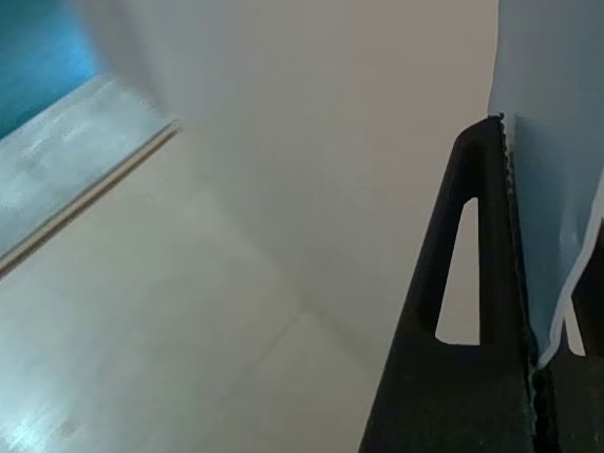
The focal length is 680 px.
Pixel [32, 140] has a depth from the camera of 1363 millimetres.
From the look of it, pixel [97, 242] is 1228 millimetres from the camera.
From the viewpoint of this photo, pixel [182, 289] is 1154 millimetres away.
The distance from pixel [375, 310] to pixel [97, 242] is 590 millimetres.
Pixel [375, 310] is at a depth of 820 millimetres.
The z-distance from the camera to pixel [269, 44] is 646 millimetres.
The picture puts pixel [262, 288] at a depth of 1130 millimetres.
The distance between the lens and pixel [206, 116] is 1001 millimetres.
